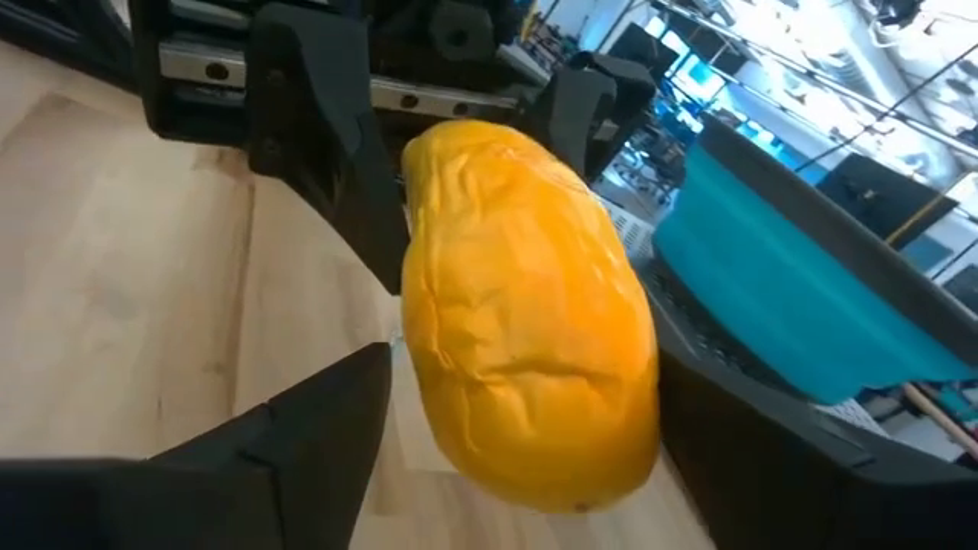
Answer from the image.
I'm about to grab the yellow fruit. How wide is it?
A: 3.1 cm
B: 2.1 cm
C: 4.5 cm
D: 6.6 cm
C
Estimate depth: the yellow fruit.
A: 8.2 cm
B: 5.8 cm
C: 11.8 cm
A
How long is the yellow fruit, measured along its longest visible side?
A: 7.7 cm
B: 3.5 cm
A
